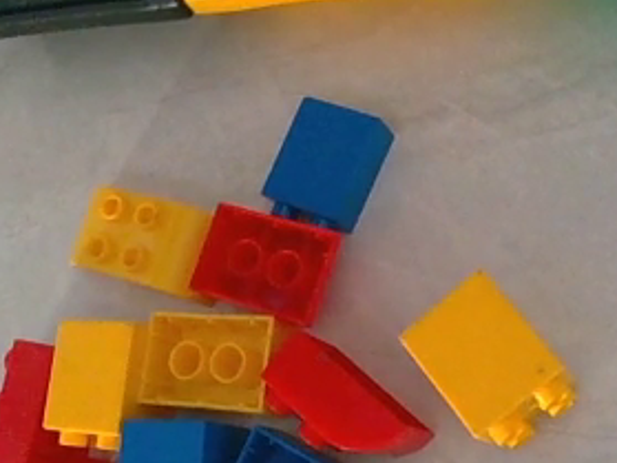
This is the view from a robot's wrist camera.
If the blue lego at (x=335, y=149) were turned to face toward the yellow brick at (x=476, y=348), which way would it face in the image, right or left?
Right.
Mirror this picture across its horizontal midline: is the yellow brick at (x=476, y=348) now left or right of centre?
Right.
